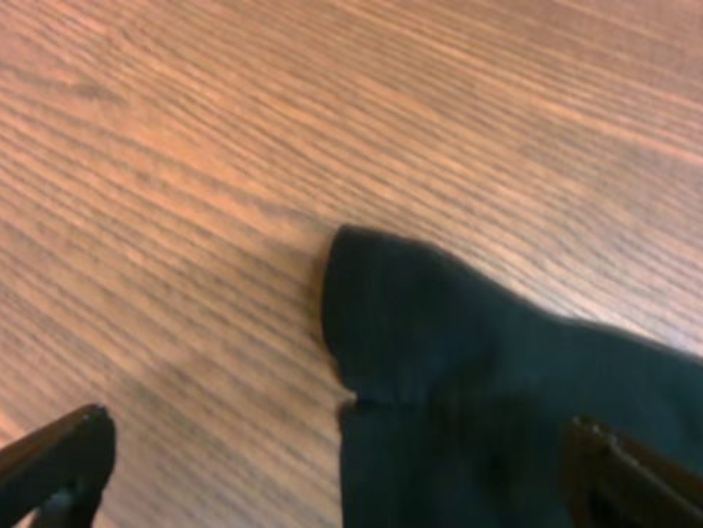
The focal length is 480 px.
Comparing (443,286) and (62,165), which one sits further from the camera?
(62,165)

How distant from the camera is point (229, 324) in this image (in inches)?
6.54

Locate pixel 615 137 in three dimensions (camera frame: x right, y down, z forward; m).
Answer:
(0.096, -0.046, 0.174)

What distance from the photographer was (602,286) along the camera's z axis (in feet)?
0.527

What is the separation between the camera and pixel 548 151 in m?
0.175

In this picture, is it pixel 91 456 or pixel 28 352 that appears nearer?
pixel 91 456

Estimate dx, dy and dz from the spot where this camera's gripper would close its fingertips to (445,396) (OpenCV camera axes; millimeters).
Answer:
(34, 9, 59)

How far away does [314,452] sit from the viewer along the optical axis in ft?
0.502

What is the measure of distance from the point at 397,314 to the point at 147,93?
13.8 cm

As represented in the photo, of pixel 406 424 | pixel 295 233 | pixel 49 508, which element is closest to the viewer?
pixel 49 508

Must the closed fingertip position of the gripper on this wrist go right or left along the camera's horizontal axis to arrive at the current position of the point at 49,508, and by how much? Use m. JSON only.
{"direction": "left", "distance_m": 0.049}

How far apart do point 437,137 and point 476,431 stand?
105 mm

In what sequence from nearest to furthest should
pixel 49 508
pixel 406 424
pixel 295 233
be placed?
1. pixel 49 508
2. pixel 406 424
3. pixel 295 233

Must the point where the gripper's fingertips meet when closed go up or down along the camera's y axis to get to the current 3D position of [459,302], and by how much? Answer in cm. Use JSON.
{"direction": "up", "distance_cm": 2.1}

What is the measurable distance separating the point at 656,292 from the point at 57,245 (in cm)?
21.6

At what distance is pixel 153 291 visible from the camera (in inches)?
6.76

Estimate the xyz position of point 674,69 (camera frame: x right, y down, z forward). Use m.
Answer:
(0.121, -0.073, 0.180)

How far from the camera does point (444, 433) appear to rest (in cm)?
15.1

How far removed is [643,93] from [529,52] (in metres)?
0.044

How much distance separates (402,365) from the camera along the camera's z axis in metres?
0.157

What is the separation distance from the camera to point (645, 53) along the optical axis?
182mm

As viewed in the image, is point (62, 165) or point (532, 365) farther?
point (62, 165)

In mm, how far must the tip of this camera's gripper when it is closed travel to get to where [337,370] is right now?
64

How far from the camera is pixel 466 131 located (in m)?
0.179

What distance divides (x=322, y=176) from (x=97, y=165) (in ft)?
0.301

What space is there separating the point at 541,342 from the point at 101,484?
0.424 ft

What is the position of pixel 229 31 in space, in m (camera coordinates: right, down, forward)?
(-0.052, -0.099, 0.200)
